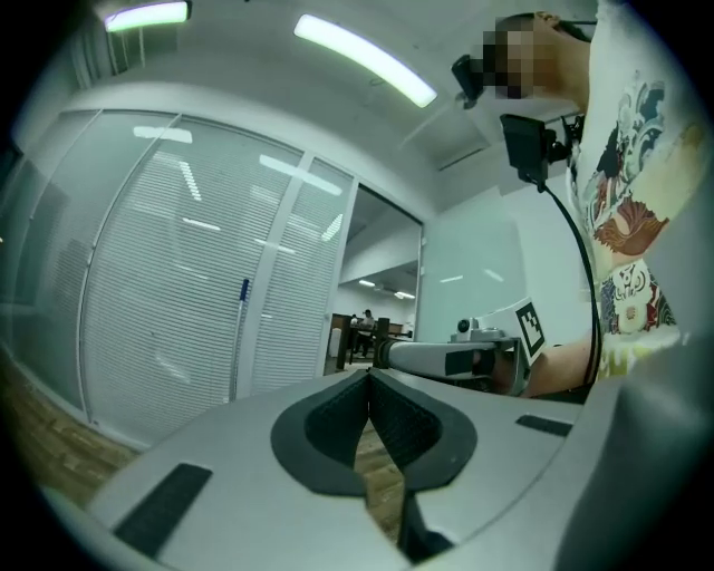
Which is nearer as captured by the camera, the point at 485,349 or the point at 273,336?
the point at 485,349

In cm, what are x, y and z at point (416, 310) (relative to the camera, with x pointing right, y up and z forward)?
(58.1, -26.1, 170.5)

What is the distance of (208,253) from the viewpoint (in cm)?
79.4

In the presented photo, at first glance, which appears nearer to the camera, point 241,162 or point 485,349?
point 485,349

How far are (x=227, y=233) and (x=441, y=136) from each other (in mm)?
3051

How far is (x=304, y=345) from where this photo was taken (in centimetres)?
104.5

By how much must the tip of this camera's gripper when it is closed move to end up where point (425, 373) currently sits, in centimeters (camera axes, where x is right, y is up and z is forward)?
(4.8, -2.2, 2.1)

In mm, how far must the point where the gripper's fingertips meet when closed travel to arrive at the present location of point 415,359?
47

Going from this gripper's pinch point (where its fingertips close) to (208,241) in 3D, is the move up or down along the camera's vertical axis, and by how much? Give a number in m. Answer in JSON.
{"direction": "up", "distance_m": 0.323}

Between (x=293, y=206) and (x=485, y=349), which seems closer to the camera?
(x=485, y=349)

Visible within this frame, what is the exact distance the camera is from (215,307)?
2.597 ft

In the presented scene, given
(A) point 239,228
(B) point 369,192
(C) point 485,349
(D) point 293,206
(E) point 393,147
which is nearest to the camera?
(C) point 485,349

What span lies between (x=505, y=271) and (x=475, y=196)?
0.799m

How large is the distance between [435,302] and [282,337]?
4.376ft

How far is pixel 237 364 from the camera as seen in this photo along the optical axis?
810mm

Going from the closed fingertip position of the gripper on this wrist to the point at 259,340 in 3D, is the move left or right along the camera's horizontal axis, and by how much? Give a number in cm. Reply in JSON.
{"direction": "left", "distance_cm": 62.3}

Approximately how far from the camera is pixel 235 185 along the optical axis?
2.953 feet

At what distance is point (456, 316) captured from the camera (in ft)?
4.301

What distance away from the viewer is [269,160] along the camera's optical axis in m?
1.030

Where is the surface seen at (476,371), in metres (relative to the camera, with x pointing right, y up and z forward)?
(0.113, -0.084, 0.135)

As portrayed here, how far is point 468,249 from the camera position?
133.8 centimetres

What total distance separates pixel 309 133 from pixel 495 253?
194.4 cm

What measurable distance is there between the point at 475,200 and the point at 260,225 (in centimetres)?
182.7

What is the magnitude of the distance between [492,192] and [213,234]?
2.169 meters

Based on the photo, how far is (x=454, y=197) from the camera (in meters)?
2.159

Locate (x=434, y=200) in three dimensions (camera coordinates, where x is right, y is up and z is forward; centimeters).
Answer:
(102.9, 120.5, 210.9)

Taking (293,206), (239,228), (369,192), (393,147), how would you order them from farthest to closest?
(393,147), (369,192), (293,206), (239,228)
